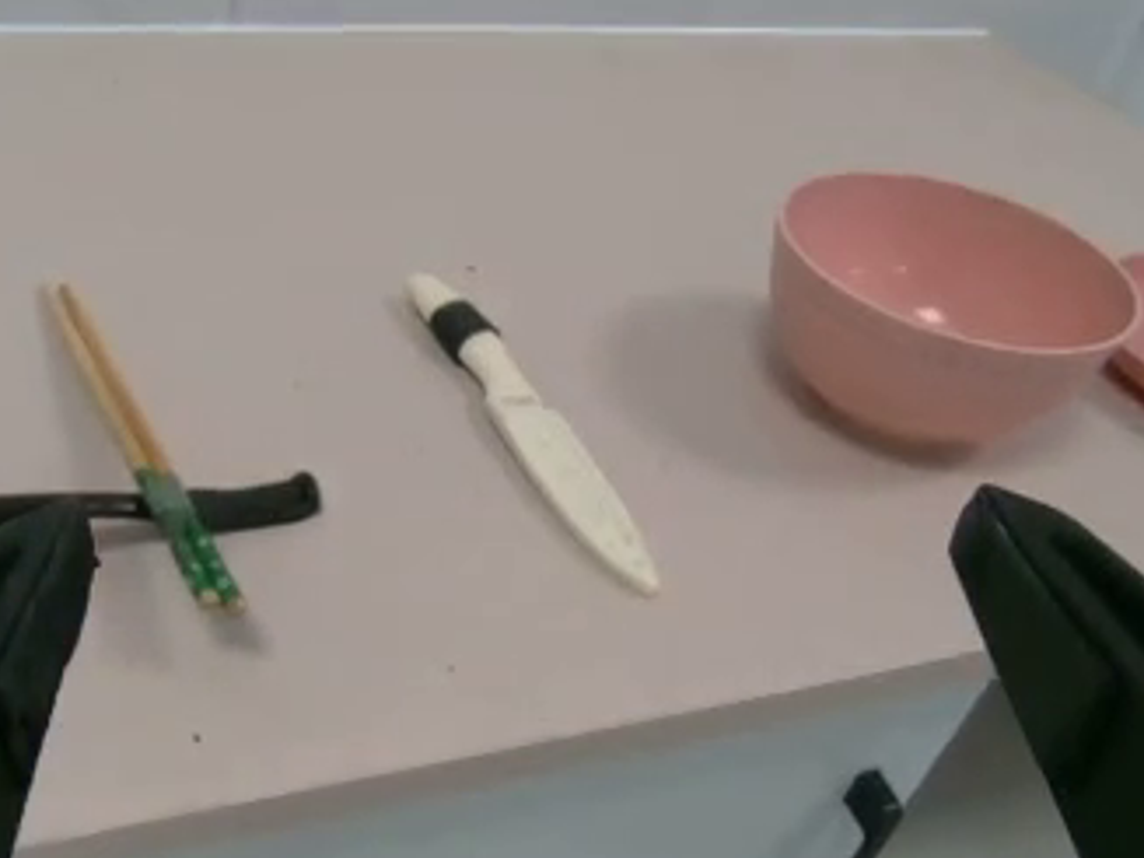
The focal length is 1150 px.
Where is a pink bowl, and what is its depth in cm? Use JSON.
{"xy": [911, 271], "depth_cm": 53.3}
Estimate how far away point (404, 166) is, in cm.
65.2
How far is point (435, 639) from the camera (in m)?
0.373
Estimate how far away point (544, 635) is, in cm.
38.0
